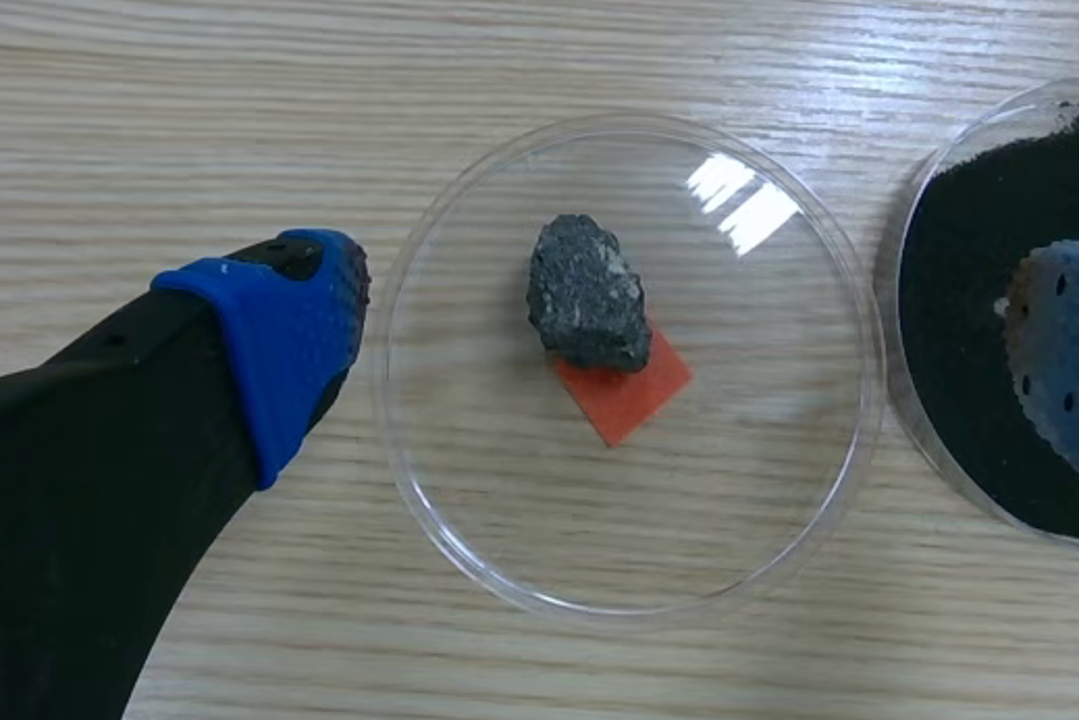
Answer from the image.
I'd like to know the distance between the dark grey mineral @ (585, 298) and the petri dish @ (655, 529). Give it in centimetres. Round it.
5 centimetres.

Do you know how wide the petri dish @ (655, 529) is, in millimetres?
98 millimetres.

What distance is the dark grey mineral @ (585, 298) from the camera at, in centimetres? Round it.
14 centimetres.

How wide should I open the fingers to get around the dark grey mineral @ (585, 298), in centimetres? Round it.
2 centimetres.

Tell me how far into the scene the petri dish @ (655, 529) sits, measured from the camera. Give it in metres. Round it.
0.15 metres.

